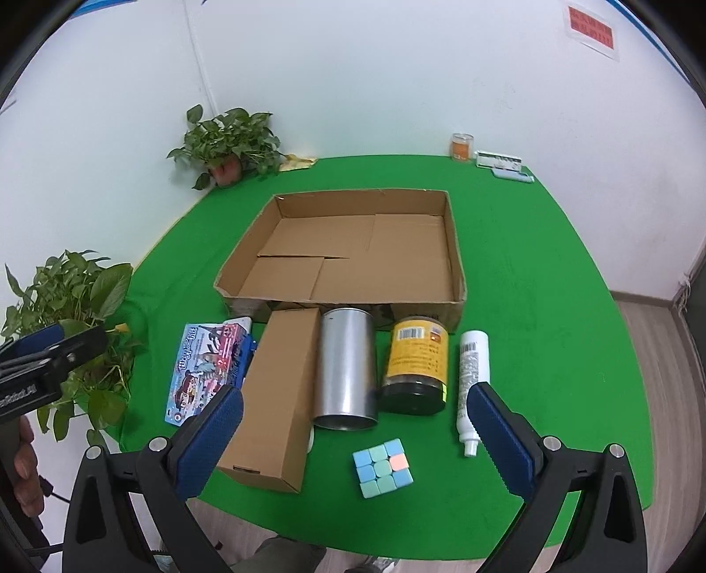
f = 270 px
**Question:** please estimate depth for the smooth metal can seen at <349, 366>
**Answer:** 33.5 cm

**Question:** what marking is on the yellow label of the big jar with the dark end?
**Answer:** It has a black-and-white barcode on it.

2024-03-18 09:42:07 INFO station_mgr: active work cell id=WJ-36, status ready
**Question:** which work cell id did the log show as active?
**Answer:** The active work cell id is WJ-36.

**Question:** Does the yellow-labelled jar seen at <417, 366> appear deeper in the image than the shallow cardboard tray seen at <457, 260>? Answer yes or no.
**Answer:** No

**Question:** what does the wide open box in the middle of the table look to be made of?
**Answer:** It looks like brown cardboard.

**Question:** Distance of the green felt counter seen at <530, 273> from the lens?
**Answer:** 47.1 cm

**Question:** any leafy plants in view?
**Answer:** Yes, on the left side.

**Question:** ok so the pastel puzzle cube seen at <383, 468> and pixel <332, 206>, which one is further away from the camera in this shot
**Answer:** Pixel <332, 206>

